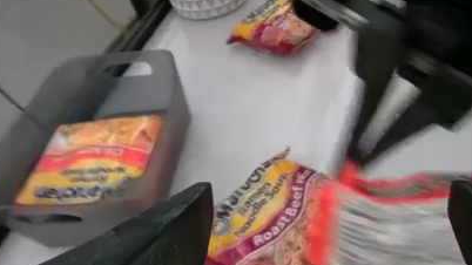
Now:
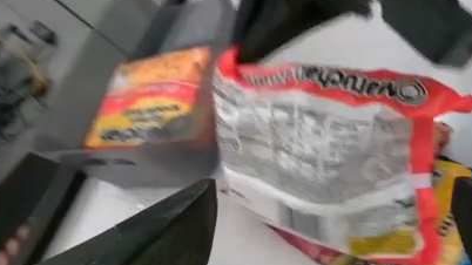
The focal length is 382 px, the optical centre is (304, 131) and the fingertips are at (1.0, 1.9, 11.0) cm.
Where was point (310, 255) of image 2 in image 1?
out of view
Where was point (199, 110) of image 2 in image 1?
[147, 174]
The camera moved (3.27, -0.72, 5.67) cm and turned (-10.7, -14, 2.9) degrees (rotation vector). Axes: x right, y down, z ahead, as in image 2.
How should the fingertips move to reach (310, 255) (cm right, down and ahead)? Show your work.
Match in image 1: out of view, so can't triangulate
Depth ≈ 24.1 cm
Right of the camera = (x − centre x) × depth ÷ focal length = (310 − 304) × 24.1 ÷ 382 = 0.4 cm
Down from the camera = (y − centre y) × depth ÷ focal length = (255 − 131) × 24.1 ÷ 382 = 7.8 cm
From the fingertips = (right, down, depth) − fingertips = (0.4, 7.8, 24.1) − (1.0, 1.9, 11.0) = (-0.6, 5.9, 13.1) cm
Between the fingers? no
